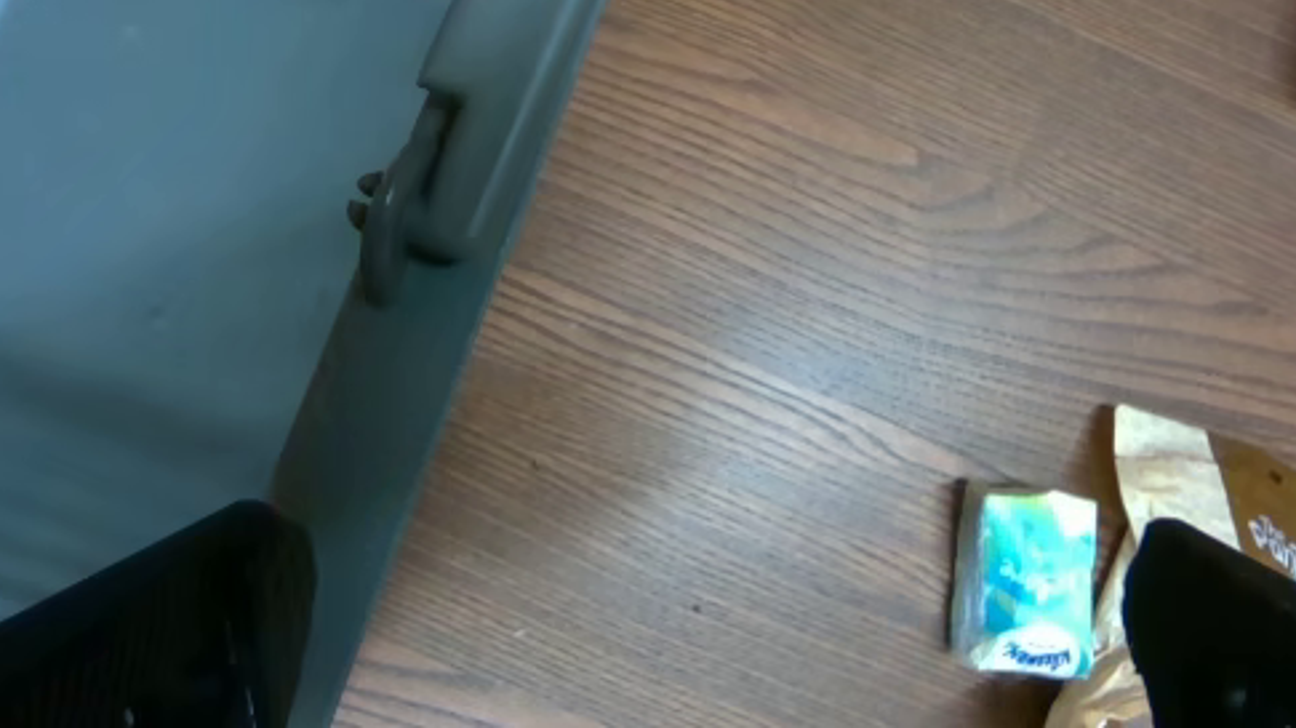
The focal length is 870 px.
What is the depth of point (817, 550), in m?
0.375
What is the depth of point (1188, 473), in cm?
36.9
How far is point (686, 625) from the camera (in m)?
0.365
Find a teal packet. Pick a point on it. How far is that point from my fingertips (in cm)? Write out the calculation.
Where the fingertips would meet: pixel (701, 557), depth: about 9.5 cm
Teal packet: pixel (1022, 532), depth: about 35.4 cm
Ahead = object depth - fingertip depth = 35.4 - 9.5 = 25.9 cm
Right of the fingertips: about 12.9 cm
Down from the fingertips: about 8.2 cm
Straight-line distance = sqrt(ahead^2 + right^2 + down^2) = sqrt(25.9^2 + 12.9^2 + 8.2^2) = 30.1 cm
